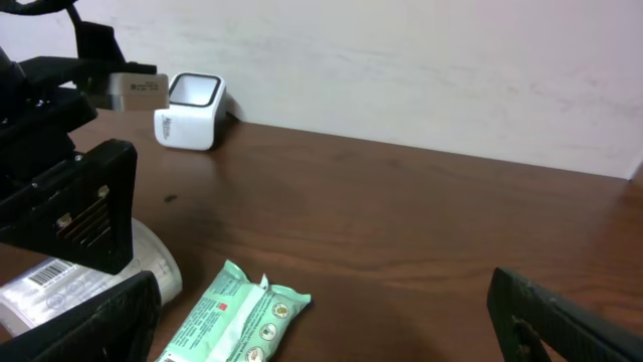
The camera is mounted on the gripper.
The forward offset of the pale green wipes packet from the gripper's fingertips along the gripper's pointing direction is 4 inches.
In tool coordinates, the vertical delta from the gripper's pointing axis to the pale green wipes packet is 5 inches down.
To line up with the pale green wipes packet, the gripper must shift left.
